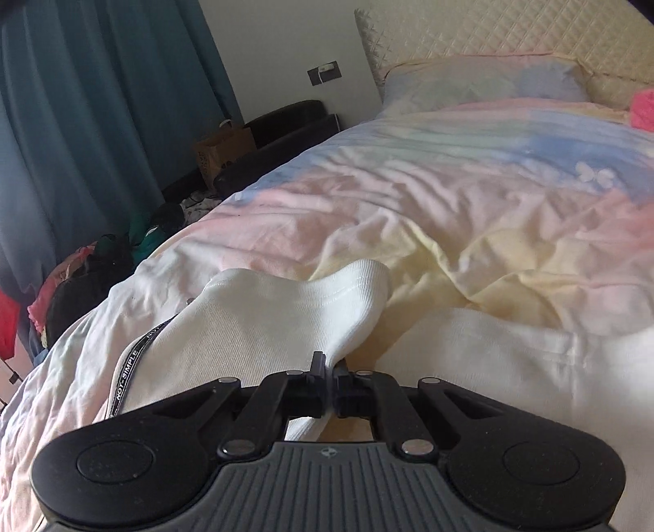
(1) Compute the depth of the spot at pixel (408,219) in camera coordinates.
[A] 26.8 cm
[B] 16.8 cm
Solution: A
(2) The spot at pixel (502,267) vs the spot at pixel (481,226): is the first one nearer the camera?
[A] Yes
[B] No
Solution: A
(3) Who's closer to the camera, the spot at pixel (292,117) or the spot at pixel (466,242)?
[A] the spot at pixel (292,117)
[B] the spot at pixel (466,242)
Solution: B
(4) Would you say the spot at pixel (485,183) lies more than 70 cm from where the camera is?
[A] Yes
[B] No
Solution: B
